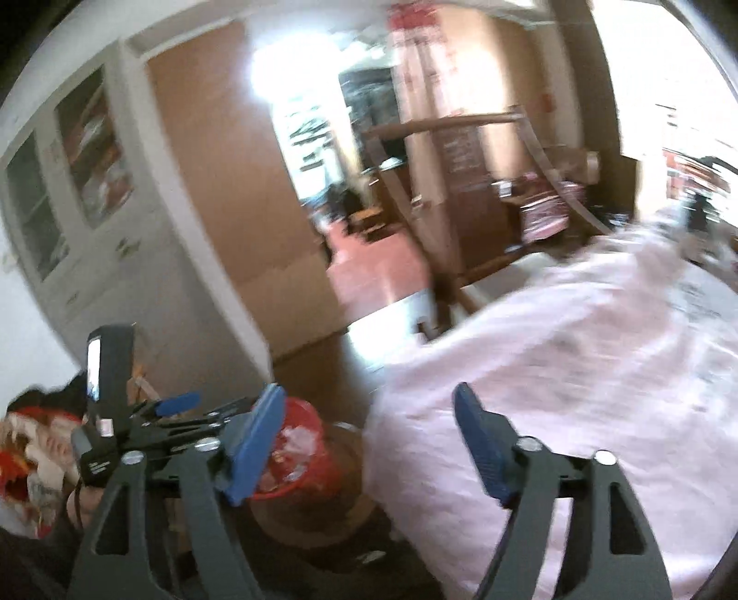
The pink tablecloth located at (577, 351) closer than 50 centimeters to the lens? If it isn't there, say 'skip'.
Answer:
yes
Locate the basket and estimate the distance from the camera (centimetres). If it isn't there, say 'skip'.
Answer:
(307, 409), 48 centimeters
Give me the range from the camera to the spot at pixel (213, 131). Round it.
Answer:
99 centimeters
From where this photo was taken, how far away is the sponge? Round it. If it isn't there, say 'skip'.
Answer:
skip
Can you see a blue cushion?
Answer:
no
